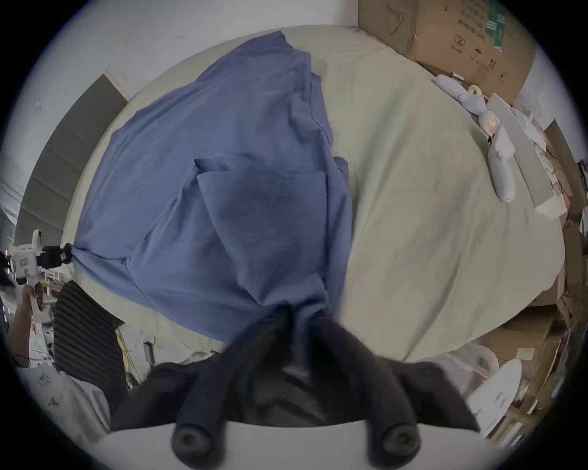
From the viewpoint, the surface at (192, 178) is farther than the surface at (432, 307) by approximately 51 millimetres.
In terms of distance to the camera, between the surface at (428, 289) and the surface at (222, 97) the larger belongs to the surface at (222, 97).
When the surface at (269, 226) and the surface at (361, 124) are compared by camera distance, the farther is the surface at (361, 124).
Along the camera's viewing axis, the surface at (322, 248) is 122 millimetres out.
